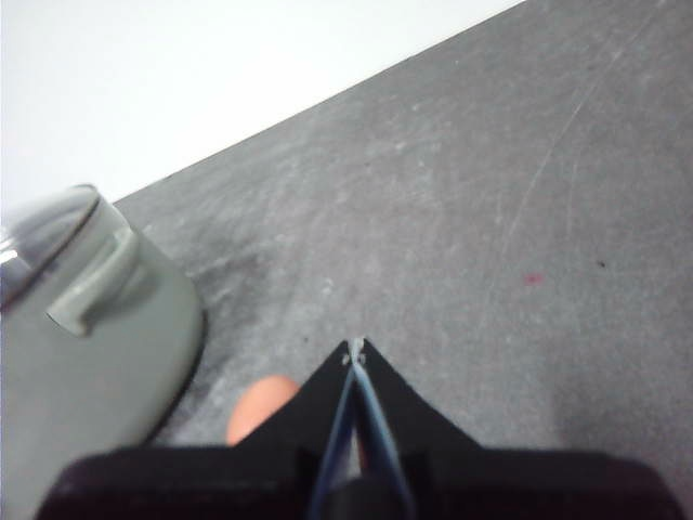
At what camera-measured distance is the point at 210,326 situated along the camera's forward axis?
0.427 m

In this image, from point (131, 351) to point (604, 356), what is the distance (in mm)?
275

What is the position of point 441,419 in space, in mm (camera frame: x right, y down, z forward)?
(15, 29, 88)

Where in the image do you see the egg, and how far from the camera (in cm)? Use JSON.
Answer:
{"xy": [261, 406], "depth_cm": 20.4}

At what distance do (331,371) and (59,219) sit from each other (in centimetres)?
40.4

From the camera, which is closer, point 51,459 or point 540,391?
point 540,391

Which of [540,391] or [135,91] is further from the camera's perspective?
[135,91]

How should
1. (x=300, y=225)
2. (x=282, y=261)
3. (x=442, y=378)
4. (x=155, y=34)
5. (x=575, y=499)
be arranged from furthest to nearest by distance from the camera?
(x=155, y=34)
(x=300, y=225)
(x=282, y=261)
(x=442, y=378)
(x=575, y=499)

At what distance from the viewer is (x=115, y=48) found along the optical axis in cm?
75.0

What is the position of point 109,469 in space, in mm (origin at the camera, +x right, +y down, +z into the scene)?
(-27, 23, 54)

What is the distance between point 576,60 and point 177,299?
414 millimetres

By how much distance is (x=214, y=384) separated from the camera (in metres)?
0.362

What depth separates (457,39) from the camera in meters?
0.671

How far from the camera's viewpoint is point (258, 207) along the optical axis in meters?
0.573

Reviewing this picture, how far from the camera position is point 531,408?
0.230 meters

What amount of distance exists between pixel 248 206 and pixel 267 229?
88 mm

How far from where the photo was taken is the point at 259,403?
20.7 cm

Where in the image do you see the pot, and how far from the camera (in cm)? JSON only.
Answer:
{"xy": [92, 336], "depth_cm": 29.7}

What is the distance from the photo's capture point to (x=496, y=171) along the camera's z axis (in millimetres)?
388
